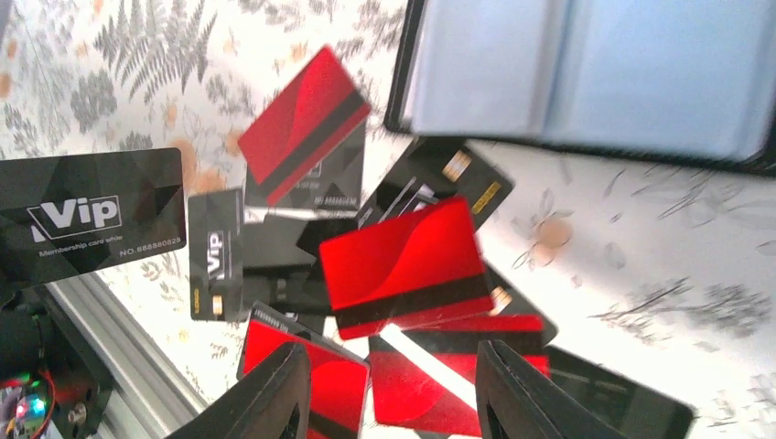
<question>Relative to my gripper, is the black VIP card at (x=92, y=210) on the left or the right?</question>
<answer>Left.</answer>
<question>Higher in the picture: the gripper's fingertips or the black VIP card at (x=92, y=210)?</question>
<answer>The black VIP card at (x=92, y=210).</answer>
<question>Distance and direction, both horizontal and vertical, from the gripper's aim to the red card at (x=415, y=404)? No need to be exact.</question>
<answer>Right by 9 mm / down by 88 mm.</answer>
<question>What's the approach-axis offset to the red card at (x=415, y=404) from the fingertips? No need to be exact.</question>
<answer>61 mm.</answer>
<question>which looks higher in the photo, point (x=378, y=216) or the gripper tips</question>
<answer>Point (x=378, y=216).</answer>
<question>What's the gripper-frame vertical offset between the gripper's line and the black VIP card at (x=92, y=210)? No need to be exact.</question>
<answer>Up by 6 mm.</answer>
